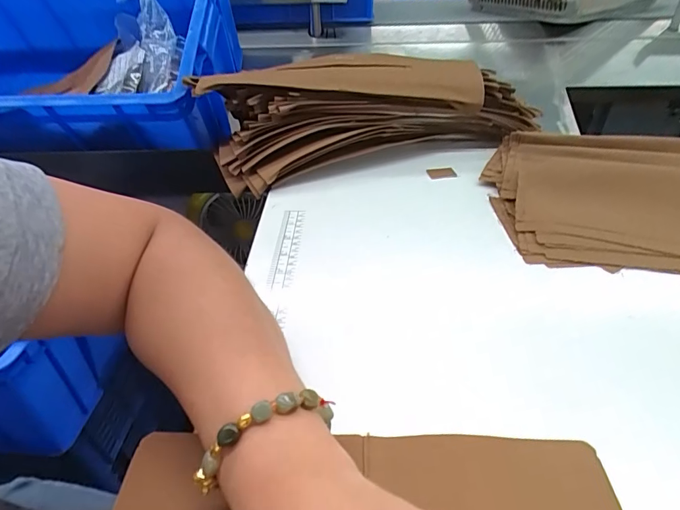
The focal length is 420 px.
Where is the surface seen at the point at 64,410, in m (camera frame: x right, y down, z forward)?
(-0.388, 0.219, 0.589)

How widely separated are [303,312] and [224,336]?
0.332 metres

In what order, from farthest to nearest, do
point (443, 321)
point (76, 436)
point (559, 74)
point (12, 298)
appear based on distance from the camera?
point (559, 74) > point (76, 436) > point (443, 321) > point (12, 298)

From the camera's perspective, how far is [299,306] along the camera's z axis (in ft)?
1.859

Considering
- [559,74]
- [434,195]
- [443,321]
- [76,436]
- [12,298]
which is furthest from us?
[559,74]

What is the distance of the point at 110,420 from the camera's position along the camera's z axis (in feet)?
2.314

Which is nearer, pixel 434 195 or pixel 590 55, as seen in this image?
pixel 434 195

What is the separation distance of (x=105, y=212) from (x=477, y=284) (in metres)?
0.400

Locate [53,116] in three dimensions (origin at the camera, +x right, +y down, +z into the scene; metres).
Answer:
(-0.372, -0.179, 0.543)

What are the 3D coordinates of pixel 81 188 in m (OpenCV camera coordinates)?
(-0.171, -0.044, 0.278)

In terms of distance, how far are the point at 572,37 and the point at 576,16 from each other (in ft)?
0.130

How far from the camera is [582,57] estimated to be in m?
0.864

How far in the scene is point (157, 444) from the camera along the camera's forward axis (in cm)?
25.3

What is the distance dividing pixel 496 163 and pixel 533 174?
60 millimetres

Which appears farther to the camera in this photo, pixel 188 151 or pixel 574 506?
pixel 188 151

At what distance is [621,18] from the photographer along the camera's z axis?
844 millimetres

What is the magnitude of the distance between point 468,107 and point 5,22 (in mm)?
841

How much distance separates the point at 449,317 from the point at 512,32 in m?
0.677

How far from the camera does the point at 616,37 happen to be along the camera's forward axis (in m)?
0.871

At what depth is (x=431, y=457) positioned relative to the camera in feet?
0.789

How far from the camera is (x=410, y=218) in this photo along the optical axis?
49.4cm

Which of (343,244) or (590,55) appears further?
(590,55)

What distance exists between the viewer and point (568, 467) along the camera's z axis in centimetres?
23.4
